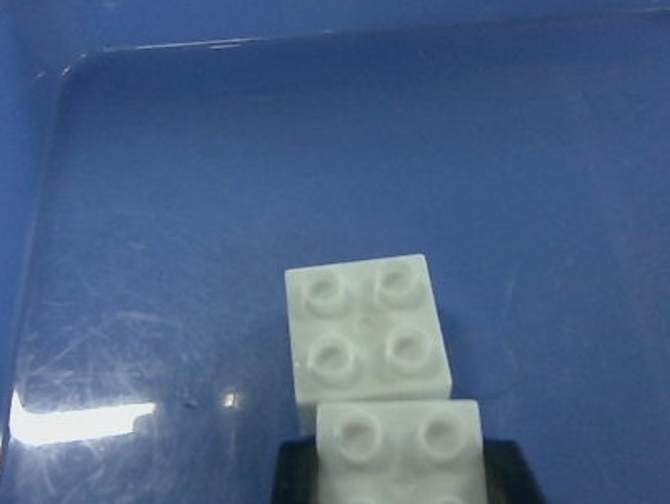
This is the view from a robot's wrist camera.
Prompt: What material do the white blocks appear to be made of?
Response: The white blocks appear to be made of plastic.

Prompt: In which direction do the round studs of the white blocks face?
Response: The studs face upwards, towards the camera.

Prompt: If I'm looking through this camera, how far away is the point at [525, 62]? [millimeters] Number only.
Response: 233

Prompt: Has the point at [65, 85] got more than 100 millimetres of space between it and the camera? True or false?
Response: true

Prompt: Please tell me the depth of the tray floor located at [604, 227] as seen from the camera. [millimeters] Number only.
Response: 200

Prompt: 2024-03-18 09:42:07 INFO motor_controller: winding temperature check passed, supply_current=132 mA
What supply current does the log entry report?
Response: The log entry reports a supply current of 132 mA.

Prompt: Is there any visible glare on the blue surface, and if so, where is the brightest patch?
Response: Yes, the brightest patch of glare is towards the lower left of the photo.

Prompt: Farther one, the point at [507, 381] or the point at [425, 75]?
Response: point at [425, 75]

